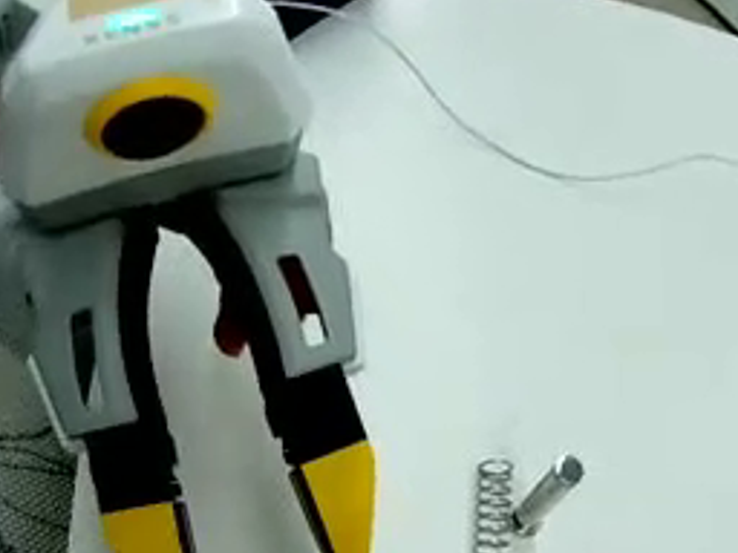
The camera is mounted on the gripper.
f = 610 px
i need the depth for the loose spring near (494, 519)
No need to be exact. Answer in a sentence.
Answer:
The distance from the camera to the loose spring near (494, 519) is 24 centimeters.
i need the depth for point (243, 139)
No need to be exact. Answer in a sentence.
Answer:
The distance from the camera to point (243, 139) is 14 centimeters.
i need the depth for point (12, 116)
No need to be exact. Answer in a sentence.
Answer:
The distance from the camera to point (12, 116) is 11 centimeters.
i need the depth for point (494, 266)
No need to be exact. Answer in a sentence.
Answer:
The distance from the camera to point (494, 266) is 34 centimeters.
